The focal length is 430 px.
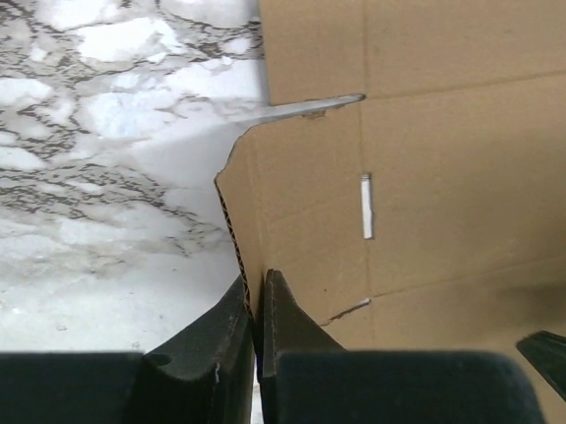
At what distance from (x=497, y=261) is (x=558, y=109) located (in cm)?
7.5

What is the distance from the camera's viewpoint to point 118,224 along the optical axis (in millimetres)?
167

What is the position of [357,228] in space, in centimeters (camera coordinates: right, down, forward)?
(3.3, 0.7, 18.9)

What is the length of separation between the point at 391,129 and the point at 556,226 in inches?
4.17

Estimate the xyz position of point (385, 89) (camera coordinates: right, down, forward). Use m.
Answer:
(0.041, -0.049, 0.171)

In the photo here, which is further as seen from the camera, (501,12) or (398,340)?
(398,340)

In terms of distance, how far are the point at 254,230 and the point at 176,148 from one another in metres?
0.04

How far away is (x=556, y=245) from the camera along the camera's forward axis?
0.21 metres

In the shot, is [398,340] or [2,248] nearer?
[2,248]

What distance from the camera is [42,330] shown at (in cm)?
17.4

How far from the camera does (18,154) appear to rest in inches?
5.99

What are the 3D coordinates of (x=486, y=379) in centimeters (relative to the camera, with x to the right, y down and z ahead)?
(1.6, 1.3, 3.2)

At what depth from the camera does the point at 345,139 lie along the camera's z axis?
6.84 inches

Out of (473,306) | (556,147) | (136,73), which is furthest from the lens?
(473,306)

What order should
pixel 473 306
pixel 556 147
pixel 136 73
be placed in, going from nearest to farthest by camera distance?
pixel 136 73 < pixel 556 147 < pixel 473 306

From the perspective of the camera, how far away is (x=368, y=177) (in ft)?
0.60

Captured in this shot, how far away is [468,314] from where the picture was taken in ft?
0.71

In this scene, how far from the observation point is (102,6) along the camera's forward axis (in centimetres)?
14.4

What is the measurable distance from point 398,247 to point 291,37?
0.10m

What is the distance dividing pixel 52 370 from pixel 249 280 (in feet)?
0.34

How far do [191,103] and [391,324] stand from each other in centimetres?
14.0

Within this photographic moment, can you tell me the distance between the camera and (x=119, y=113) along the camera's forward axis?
15.4cm

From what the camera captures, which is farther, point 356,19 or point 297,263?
point 297,263
